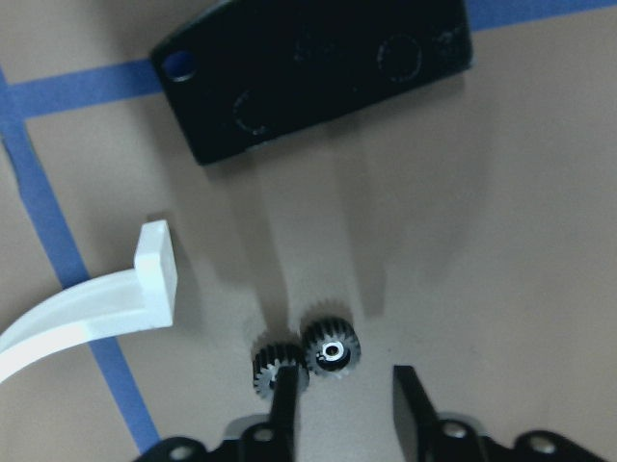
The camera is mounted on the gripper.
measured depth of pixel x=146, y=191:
14.2 cm
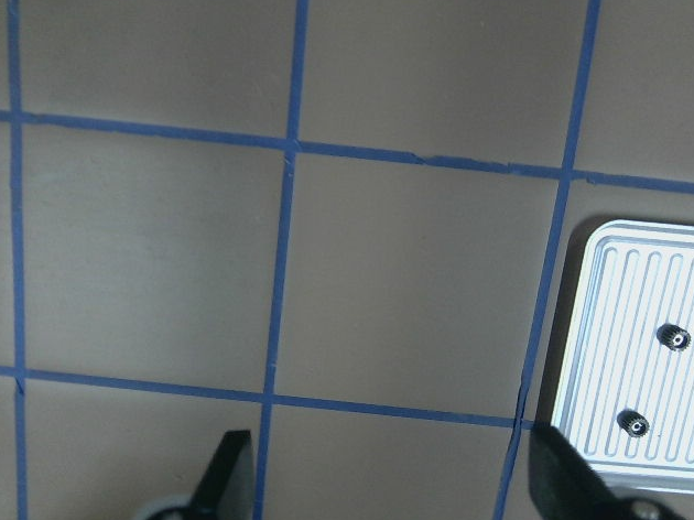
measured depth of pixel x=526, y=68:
42.5 cm
